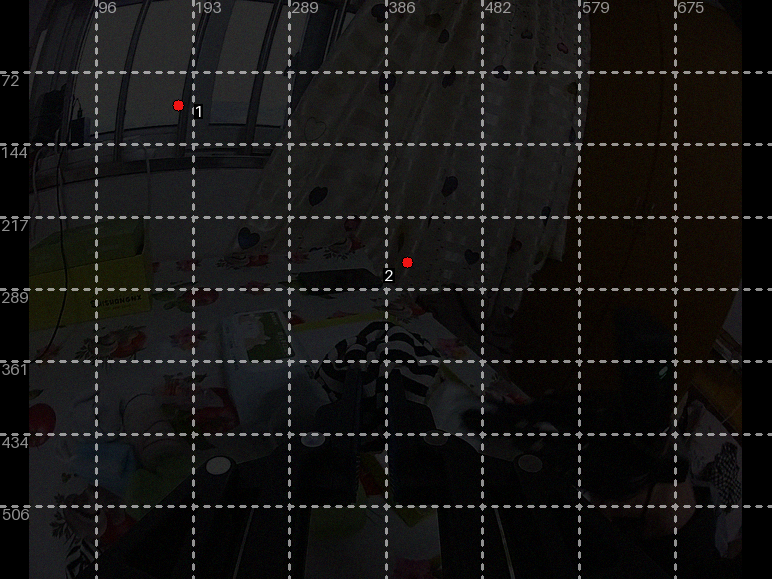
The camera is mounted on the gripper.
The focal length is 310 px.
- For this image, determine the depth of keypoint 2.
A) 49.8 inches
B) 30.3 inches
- B) 30.3 inches
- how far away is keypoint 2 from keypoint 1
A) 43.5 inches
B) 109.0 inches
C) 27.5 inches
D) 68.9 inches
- C) 27.5 inches
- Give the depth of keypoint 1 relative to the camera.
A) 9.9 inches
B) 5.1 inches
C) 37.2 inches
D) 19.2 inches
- D) 19.2 inches
